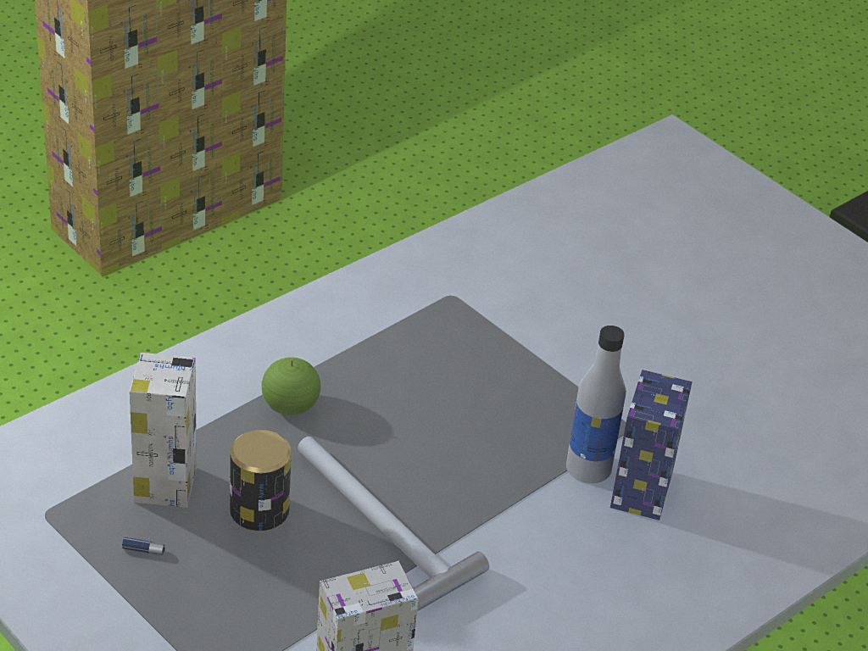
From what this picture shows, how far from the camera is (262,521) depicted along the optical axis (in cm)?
235.3

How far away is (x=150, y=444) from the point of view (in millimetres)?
2322

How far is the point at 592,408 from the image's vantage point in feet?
7.85

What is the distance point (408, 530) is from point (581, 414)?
10.38 inches

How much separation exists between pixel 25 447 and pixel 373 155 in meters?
1.99

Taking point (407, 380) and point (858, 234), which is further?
point (858, 234)

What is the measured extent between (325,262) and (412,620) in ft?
6.50

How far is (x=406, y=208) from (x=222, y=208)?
0.41 metres

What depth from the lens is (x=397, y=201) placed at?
420.5 centimetres

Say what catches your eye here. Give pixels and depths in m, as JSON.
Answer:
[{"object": "bottle", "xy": [598, 412], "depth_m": 2.393}, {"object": "can", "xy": [259, 480], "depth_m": 2.305}]

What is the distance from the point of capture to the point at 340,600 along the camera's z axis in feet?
6.80

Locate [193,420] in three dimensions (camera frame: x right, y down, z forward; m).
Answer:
(-0.297, 0.118, 2.365)

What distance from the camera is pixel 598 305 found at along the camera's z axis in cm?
275.4

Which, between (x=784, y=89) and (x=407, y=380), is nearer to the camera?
(x=407, y=380)

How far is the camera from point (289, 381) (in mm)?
2483

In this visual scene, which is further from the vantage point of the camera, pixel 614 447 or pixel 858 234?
pixel 858 234

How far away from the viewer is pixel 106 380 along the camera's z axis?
2560 millimetres

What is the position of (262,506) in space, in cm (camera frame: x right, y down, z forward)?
(-21.0, 22.1, 233.5)
